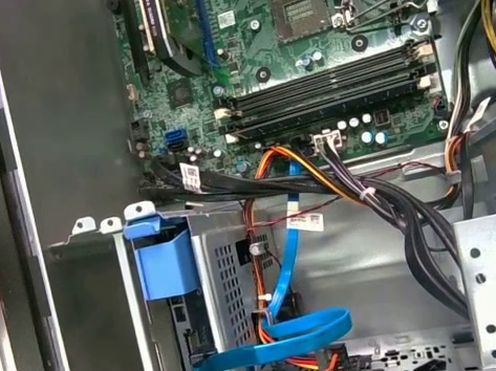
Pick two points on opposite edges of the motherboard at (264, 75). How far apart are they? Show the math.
Physical span ≈ 25.2 cm
Edges: (126, 75), (438, 75)
Apparent span = 438 - 126 = 312 px
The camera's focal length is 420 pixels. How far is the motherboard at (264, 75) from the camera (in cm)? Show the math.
Depth = focal length * physical span / apparent span = 420 * 25.2 / 312 = 33.9 cm
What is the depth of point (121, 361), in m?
0.277
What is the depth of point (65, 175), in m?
0.260
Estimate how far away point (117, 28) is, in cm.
35.9
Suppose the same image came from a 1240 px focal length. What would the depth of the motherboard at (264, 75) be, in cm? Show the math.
Depth = focal length * physical span / apparent span = 1240 * 25.2 / 312 = 100.2 cm
